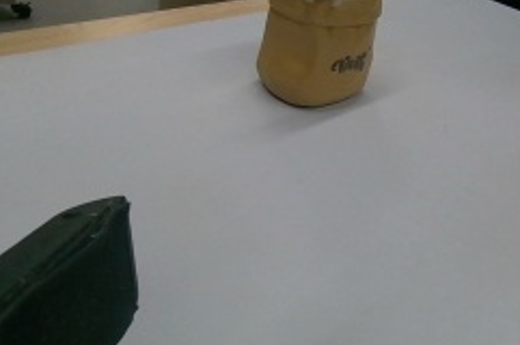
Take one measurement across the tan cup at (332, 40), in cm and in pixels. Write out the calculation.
True size ≈ 7.5 cm
Edge pixels: (266, 27), (372, 48)
Size in the image = √((372 - 266)² + (48 - 27)²) = 108 px
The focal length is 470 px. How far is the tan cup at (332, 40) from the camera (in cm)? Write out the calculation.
Distance = focal length × true size / size in the image = 470 × 7.5 / 108 = 32.6 cm
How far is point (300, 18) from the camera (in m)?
0.298
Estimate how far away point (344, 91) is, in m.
0.335
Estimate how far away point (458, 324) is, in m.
0.202
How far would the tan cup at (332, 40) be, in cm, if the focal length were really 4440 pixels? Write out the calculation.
Distance = focal length × true size / size in the image = 4440 × 7.5 / 108 = 308.3 cm
